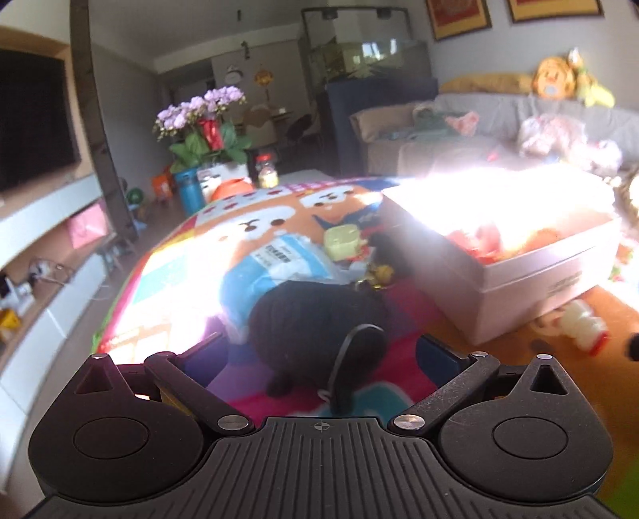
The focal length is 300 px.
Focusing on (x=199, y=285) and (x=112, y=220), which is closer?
(x=199, y=285)

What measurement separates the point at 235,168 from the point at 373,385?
113.6 cm

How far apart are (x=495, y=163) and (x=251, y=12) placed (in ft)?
15.326

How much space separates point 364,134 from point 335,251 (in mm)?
1873

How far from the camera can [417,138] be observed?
1498 millimetres

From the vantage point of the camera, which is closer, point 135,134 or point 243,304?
point 243,304

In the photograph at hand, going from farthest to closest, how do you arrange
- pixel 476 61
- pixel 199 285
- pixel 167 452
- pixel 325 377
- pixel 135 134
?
pixel 135 134 > pixel 476 61 > pixel 199 285 > pixel 325 377 > pixel 167 452

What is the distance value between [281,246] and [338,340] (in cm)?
15.3

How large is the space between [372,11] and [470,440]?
3106 millimetres

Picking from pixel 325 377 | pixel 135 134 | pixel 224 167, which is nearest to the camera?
pixel 325 377

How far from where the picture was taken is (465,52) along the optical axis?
5.330ft

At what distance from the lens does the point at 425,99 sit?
6.729ft

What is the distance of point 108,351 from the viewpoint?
0.268 meters

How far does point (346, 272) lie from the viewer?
0.985ft

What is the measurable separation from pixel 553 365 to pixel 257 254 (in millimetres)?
264

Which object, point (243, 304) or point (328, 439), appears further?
point (243, 304)

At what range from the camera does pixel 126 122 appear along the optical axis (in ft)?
9.255

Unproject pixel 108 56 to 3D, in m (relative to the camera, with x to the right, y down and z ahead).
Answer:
(-2.619, -2.567, 2.283)

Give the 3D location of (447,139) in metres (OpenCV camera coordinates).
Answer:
(0.660, -0.645, 1.364)

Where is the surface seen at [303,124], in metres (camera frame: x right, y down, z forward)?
(-0.241, -1.966, 3.895)

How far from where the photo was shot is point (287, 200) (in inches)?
20.83

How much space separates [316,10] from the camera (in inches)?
72.93

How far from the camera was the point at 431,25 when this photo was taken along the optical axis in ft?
5.947
